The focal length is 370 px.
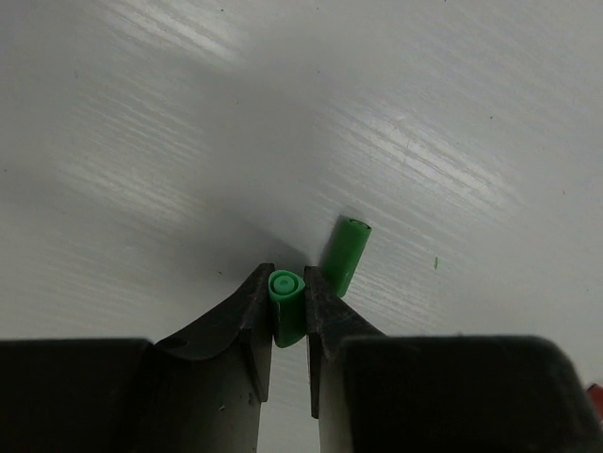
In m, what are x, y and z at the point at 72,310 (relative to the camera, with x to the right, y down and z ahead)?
(-0.092, 0.031, 0.144)

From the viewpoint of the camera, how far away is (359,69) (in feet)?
0.416

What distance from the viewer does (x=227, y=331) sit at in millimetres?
81

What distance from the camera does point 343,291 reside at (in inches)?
5.91

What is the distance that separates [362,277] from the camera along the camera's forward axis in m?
0.156

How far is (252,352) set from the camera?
0.275 feet

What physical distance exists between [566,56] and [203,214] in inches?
5.75

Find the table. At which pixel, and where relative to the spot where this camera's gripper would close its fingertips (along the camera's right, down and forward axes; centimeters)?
(141,142), offset (-5.0, -4.7, -2.4)

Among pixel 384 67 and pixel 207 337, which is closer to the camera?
pixel 207 337

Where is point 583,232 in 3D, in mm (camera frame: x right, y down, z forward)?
(124, 0, 162)

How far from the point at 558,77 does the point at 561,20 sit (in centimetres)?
1.9

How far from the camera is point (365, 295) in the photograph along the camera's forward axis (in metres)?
0.159

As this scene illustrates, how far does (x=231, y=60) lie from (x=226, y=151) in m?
0.030

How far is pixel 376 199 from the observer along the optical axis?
144 millimetres

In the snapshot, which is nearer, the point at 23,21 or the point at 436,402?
the point at 436,402

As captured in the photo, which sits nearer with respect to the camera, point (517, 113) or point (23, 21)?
point (23, 21)

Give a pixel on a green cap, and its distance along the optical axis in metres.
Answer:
(285, 300), 0.118 metres

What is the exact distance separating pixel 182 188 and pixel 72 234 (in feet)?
0.145

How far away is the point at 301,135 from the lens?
13.2 centimetres
